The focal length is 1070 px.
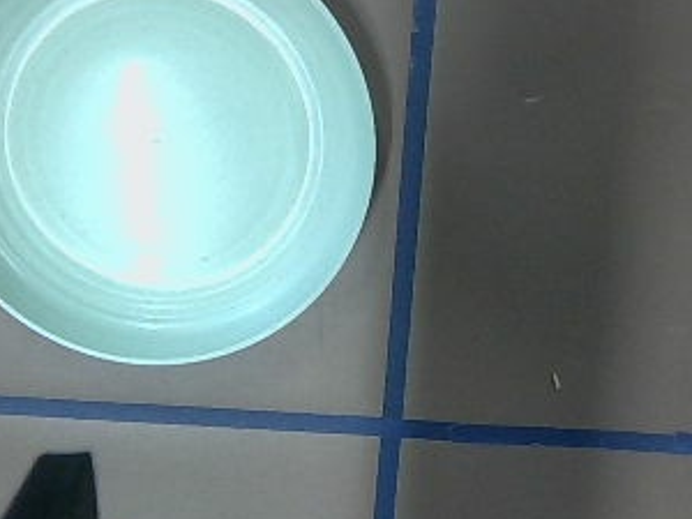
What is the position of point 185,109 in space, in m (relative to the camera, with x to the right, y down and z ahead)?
(-0.073, -0.068, 0.480)

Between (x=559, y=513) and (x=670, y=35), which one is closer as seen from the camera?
(x=670, y=35)

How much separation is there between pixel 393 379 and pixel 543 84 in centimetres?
15.4

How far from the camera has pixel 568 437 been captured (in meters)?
0.52

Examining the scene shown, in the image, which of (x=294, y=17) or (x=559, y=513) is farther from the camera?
(x=559, y=513)

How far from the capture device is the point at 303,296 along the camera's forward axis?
49.2 cm

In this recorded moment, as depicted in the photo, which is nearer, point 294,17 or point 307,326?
point 294,17

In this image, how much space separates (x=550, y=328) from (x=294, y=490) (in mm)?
146

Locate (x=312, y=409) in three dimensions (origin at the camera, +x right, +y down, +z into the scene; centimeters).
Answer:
(-1.6, 7.2, 51.4)

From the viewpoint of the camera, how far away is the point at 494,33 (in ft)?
1.56

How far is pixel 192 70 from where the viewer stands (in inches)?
18.75

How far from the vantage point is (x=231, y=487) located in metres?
0.52

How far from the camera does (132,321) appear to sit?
0.50 m

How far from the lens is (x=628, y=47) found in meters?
0.48

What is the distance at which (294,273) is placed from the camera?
49.4 cm

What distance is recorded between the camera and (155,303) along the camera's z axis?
49.9 cm

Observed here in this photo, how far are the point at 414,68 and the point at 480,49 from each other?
1.22 inches

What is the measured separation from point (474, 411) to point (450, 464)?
2.9 cm

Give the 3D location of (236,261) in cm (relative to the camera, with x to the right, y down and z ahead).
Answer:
(-5.1, 0.1, 49.6)

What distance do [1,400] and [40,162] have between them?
118 mm

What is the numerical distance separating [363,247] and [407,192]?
0.108ft
